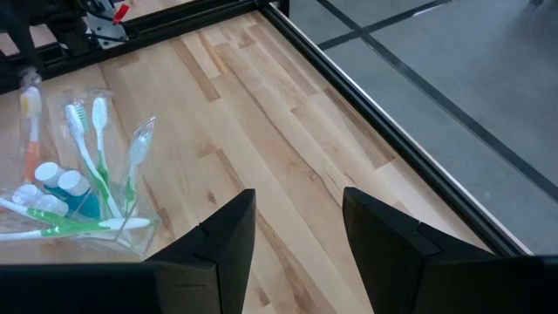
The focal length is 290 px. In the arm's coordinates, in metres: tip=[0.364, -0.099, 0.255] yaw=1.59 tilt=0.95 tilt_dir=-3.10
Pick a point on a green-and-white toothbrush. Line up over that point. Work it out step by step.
Green-and-white toothbrush: at (61, 231)
Going straight down, the gripper lands at: (294, 299)
Offset right in the image ~ -0.225 m
Offset up in the image ~ 0.045 m
Image right, in the arm's axes = (cos(yaw), sin(yaw)) = (cos(1.59), sin(1.59)) = (-0.019, 1.000)
Image up, in the arm's axes = (-sin(yaw), cos(yaw)) = (-1.000, -0.019)
Move = offset right * image right + offset up * image up = -0.225 * (-0.019, 1.000) + 0.045 * (-1.000, -0.019) = (-0.041, -0.226) m
Goal = tip + move = (0.364, -0.099) + (-0.041, -0.226) = (0.323, -0.325) m
Distance to move = sqrt((-0.041)**2 + (-0.226)**2) = 0.230 m
Lined up before moving (within 0.02 m)? 0.230 >= 0.02, so no
